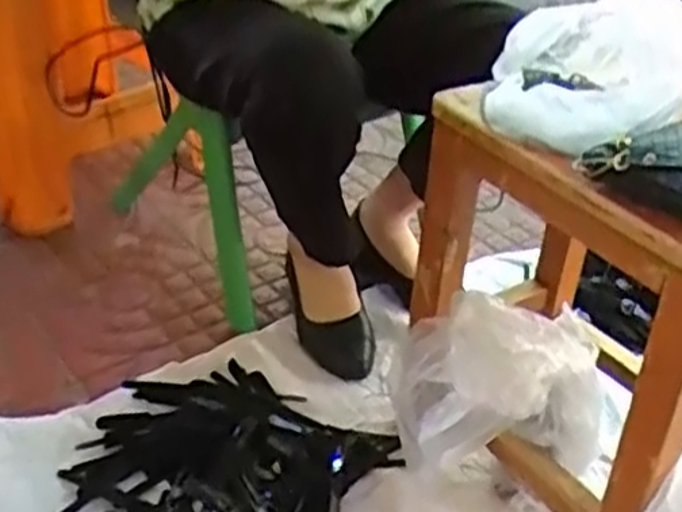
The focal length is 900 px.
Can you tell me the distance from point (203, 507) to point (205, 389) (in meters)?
0.138

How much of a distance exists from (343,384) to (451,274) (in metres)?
0.223

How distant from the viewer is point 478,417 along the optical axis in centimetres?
75.7

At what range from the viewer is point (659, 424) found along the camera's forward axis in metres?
0.671

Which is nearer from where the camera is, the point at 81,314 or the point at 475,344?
the point at 475,344

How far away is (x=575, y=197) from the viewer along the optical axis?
66.3 centimetres

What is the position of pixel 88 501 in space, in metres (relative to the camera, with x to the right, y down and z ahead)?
(-0.242, 0.236, 0.875)

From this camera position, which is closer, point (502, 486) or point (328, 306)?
point (502, 486)

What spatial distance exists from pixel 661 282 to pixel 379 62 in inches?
19.02

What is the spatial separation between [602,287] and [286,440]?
0.456m

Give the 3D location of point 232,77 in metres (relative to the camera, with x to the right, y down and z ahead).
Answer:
(-0.105, -0.172, 0.874)

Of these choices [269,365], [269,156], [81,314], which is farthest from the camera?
[81,314]

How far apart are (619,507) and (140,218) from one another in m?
0.826

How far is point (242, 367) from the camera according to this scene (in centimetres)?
102.2

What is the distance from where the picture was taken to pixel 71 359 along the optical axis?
1.116 metres

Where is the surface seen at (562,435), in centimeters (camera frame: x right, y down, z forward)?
(20.0, 16.2, 81.1)

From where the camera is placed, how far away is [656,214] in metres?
0.624

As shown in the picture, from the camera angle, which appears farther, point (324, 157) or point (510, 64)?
point (324, 157)

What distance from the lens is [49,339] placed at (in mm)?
1124

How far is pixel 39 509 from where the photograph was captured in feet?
2.856

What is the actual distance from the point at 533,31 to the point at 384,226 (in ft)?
1.338

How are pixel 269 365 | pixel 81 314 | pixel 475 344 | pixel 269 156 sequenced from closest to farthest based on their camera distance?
pixel 475 344
pixel 269 156
pixel 269 365
pixel 81 314

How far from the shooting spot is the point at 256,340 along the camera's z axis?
3.463 feet
